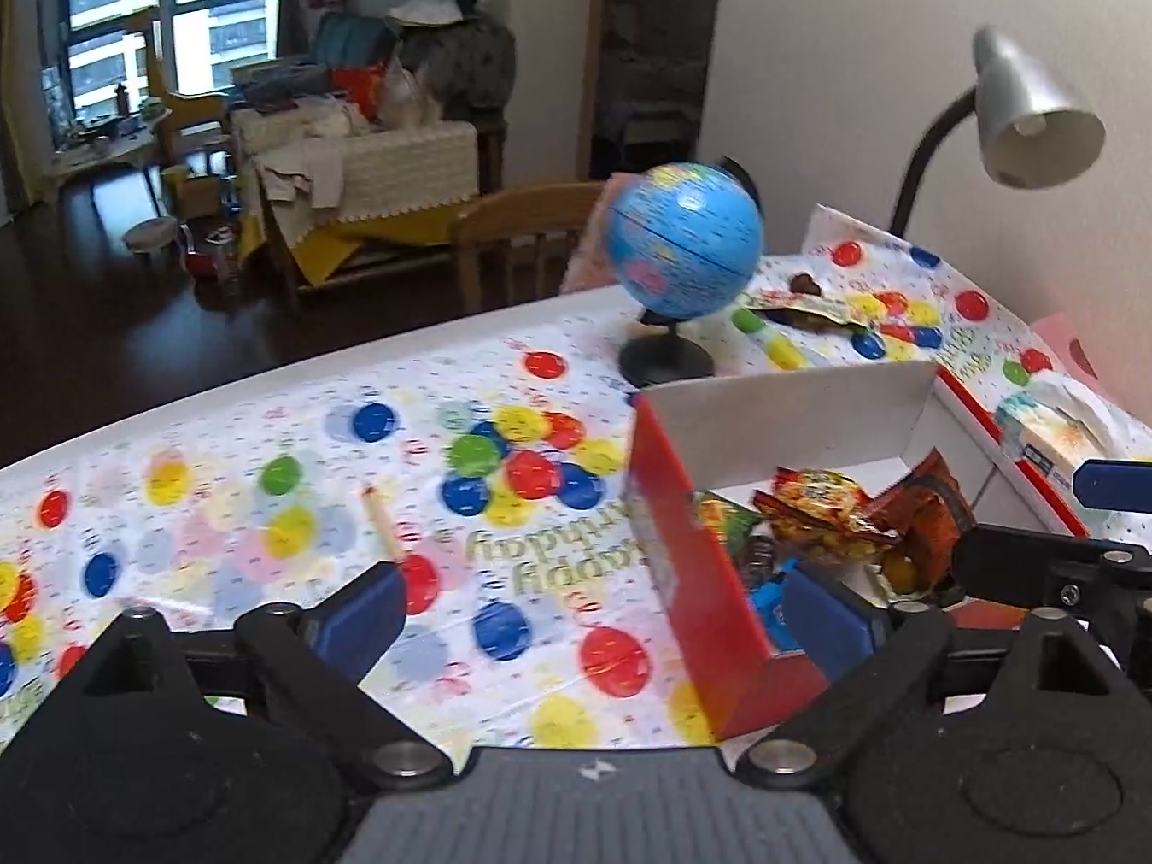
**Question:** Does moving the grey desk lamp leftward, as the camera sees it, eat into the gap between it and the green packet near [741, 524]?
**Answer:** yes

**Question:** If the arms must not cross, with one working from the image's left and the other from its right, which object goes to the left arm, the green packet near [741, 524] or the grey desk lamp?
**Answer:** the green packet

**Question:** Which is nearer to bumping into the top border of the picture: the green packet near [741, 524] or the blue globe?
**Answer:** the blue globe

